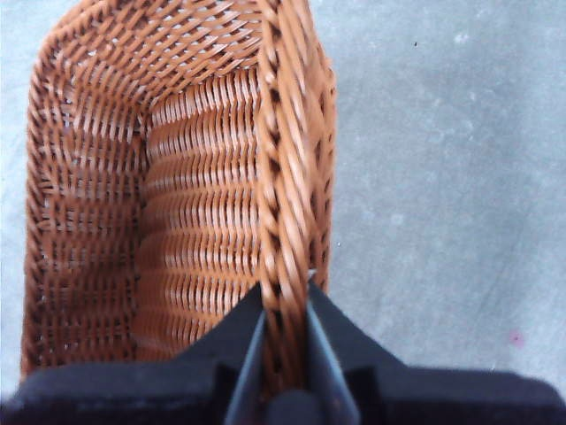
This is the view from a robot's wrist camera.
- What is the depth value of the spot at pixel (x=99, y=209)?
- 25.4 centimetres from the camera.
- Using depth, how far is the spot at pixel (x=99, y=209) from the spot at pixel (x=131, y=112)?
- That's roughly 6.7 centimetres.
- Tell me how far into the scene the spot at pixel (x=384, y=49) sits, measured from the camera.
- It's roughly 39.4 centimetres from the lens.
